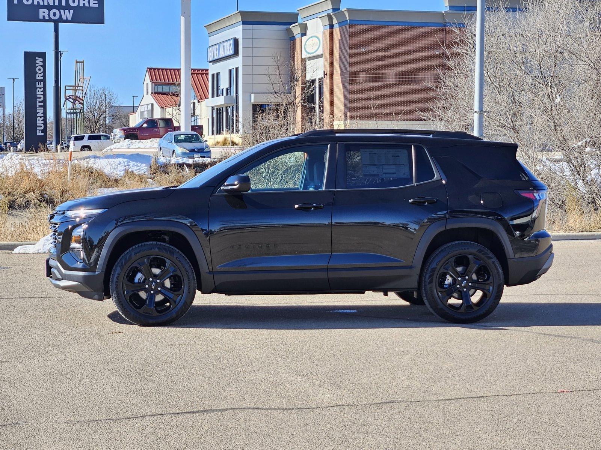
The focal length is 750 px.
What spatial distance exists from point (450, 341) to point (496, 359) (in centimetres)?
67

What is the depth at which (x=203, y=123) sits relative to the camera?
2842 inches

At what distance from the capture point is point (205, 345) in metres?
6.37

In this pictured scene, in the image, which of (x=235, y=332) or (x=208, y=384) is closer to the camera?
(x=208, y=384)

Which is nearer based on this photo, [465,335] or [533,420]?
[533,420]

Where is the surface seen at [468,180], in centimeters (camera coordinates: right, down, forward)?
(166, -45, 741)

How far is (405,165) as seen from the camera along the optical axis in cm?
738

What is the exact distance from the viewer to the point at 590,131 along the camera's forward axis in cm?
1717

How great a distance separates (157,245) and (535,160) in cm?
1315

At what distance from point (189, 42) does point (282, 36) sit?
63.7ft

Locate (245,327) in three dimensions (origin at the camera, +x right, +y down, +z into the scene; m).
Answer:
(-0.52, 0.99, 7.14)

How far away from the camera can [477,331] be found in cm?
701

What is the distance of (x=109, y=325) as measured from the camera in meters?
7.19

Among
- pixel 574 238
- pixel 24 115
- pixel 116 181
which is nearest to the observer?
pixel 574 238

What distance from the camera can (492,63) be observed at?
19938 millimetres

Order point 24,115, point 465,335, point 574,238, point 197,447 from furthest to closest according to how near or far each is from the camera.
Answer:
point 24,115 → point 574,238 → point 465,335 → point 197,447

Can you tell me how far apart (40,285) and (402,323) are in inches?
191

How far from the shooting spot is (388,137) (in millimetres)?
7422

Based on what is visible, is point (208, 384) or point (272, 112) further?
point (272, 112)

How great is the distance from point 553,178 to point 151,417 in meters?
15.1

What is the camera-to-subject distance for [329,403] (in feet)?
15.8

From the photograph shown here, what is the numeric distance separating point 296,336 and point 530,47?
14076mm

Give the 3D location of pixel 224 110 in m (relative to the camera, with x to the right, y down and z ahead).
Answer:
(-6.18, -9.38, 61.09)
